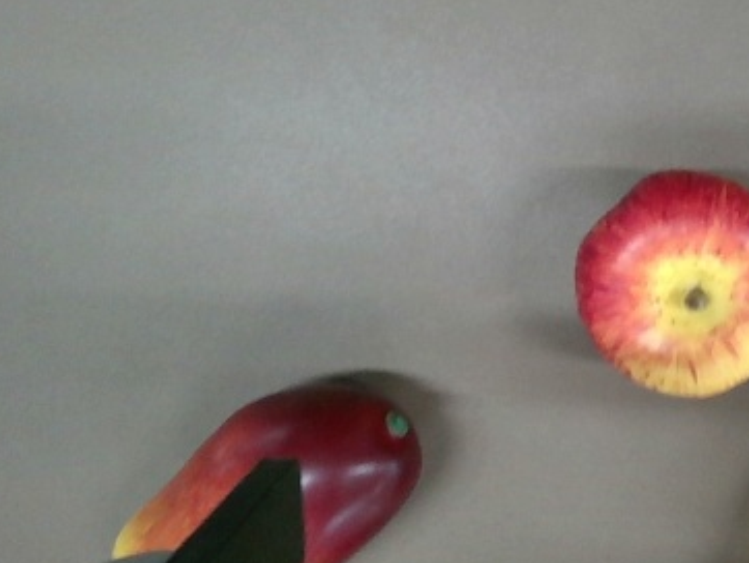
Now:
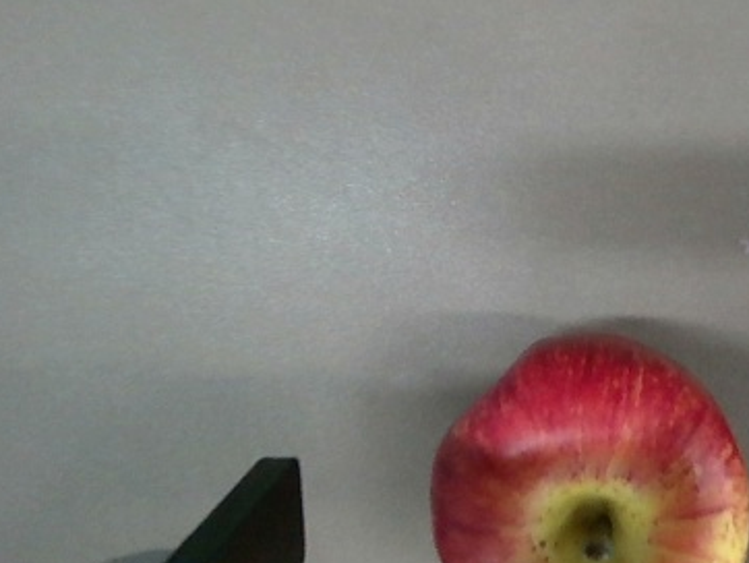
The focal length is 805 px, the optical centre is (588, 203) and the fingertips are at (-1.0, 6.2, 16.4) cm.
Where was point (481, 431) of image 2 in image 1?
[615, 224]
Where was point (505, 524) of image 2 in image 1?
[633, 284]
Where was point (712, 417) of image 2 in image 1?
out of view
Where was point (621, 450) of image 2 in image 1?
[712, 234]
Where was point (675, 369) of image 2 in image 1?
[747, 189]
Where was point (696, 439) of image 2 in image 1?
out of view
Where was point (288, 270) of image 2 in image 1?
[451, 138]
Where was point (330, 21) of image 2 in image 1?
out of view
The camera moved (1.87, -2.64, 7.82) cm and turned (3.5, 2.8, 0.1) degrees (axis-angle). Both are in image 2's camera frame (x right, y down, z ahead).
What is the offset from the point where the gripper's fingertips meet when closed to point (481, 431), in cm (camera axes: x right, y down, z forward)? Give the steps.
Same point in image 1: (615, 224)
Lens distortion: small
With the camera's turn undone = (615, 224) rotated by (-3.5, -2.8, -0.1) degrees = (576, 273)
Disparity in y = 273 - 431 = -158 px
Pixels from centre = 273 - 203 = 70 px
Depth = (focal length · move down - pixels from centre · move ahead) / disparity = (805 · (-2.64) - 70 · 7.82) / (-158) = (-2125.2 - 547.4) / (-158) = -2672.6 / (-158) = 16.9 cm
Right of the camera = (x - centre x) · depth / focal length = (481 - 588) · 16.9 / 805 = -2.2 cm
Down from the camera = (y - centre y) · depth / focal length = (431 - 203) · 16.9 / 805 = 4.8 cm
Offset = (right, down, depth) - fingertips = (-2.2, 4.8, 16.9) - (-1.0, 6.2, 16.4) = (-1.2, -1.4, 0.5) cm
Is that point where the fingertips would close? maybe
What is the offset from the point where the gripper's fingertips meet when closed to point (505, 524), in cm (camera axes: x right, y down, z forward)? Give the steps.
Same point in image 1: (633, 284)
Lens distortion: small
With the camera's turn undone = (633, 284) rotated by (-3.5, -2.8, -0.1) degrees = (594, 334)
Disparity in y = 334 - 524 = -190 px
Pixels from centre = 334 - 203 = 131 px
Depth = (focal length · move down - pixels from centre · move ahead) / disparity = (805 · (-2.64) - 131 · 7.82) / (-190) = (-2125.2 - 1024.42) / (-190) = -3149.62 / (-190) = 16.6 cm
Right of the camera = (x - centre x) · depth / focal length = (505 - 588) · 16.6 / 805 = -1.7 cm
Down from the camera = (y - centre y) · depth / focal length = (524 - 203) · 16.6 / 805 = 6.6 cm
Offset = (right, down, depth) - fingertips = (-1.7, 6.6, 16.6) - (-1.0, 6.2, 16.4) = (-0.7, 0.4, 0.2) cm
Is that point where the fingertips would close? yes
